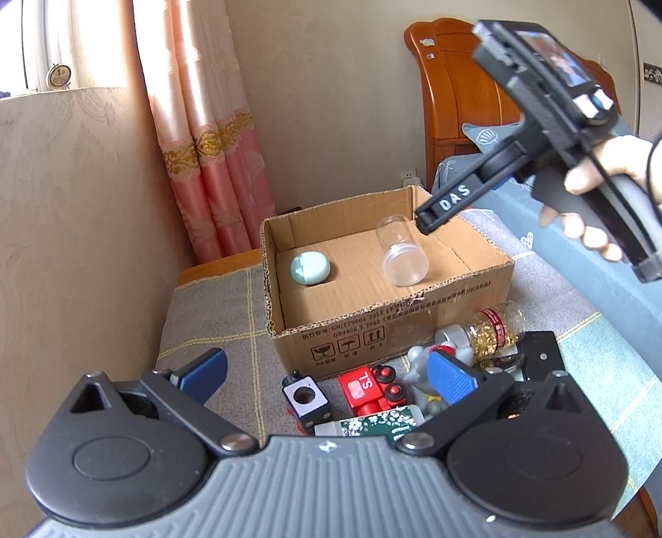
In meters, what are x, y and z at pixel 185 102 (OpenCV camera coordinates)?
(-0.262, -0.324, 0.455)

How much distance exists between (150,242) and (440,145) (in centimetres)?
112.0

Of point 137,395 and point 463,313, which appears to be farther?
point 463,313

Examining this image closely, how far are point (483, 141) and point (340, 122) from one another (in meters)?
0.598

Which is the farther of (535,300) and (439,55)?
(439,55)

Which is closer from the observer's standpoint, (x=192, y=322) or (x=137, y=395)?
(x=137, y=395)

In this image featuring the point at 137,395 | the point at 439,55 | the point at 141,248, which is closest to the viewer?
the point at 137,395

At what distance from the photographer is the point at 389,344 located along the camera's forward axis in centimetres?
29.1

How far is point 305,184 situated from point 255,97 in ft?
1.439

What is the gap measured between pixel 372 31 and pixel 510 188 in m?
0.847

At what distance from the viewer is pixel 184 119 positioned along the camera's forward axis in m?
0.464

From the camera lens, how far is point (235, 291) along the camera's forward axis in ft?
1.416

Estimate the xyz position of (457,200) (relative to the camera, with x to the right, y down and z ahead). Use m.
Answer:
(0.079, -0.048, 0.173)

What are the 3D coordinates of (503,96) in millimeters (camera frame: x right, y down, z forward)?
(801, -830, 1054)

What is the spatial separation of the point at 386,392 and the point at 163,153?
0.554 m

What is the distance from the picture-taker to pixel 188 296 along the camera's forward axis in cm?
43.7

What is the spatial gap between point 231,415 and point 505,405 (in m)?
0.263

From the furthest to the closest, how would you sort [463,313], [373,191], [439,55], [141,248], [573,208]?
[373,191] → [439,55] → [141,248] → [463,313] → [573,208]

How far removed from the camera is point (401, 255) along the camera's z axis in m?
0.338

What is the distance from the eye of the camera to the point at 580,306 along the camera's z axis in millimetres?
306

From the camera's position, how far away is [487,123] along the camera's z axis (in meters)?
1.099

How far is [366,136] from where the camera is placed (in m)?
1.235

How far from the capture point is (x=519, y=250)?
420 millimetres
